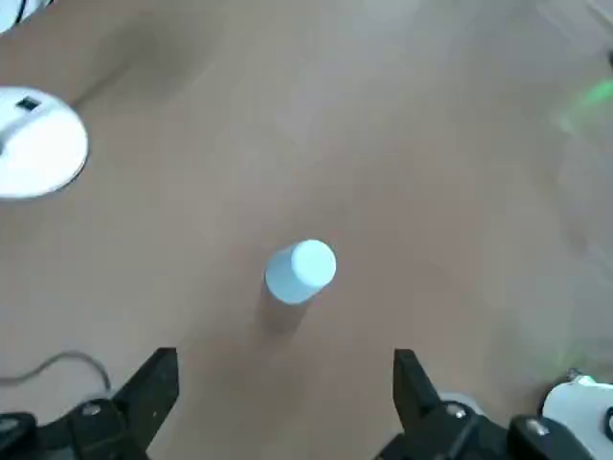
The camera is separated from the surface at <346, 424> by 0.48 m.
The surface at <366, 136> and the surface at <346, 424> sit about 0.44 m from each other.
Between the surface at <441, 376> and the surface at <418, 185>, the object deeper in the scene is the surface at <418, 185>.
